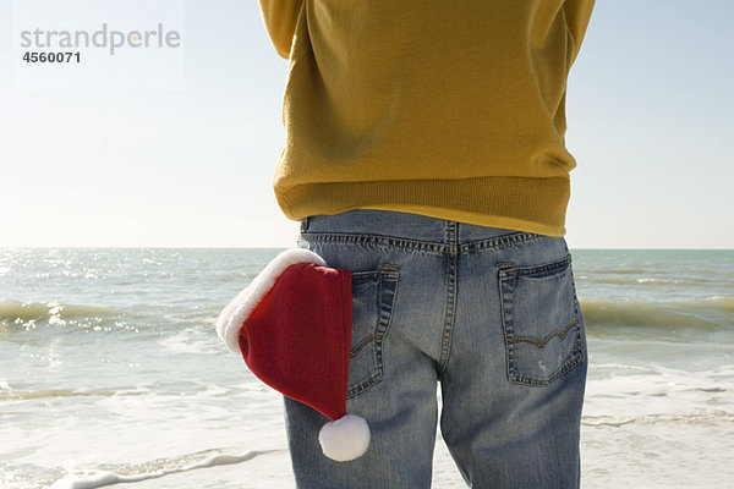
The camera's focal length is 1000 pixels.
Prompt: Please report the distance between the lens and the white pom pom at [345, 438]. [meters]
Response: The depth is 1.288 meters.

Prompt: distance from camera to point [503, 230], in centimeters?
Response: About 135.8 centimeters.

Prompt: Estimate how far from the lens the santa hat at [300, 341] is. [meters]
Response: That's 1.342 meters.

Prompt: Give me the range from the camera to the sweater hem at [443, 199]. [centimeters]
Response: Its depth is about 132.7 centimeters.

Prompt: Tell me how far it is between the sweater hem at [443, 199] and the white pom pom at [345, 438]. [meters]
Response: Approximately 0.337 meters.

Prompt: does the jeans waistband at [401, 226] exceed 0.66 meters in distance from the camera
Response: yes

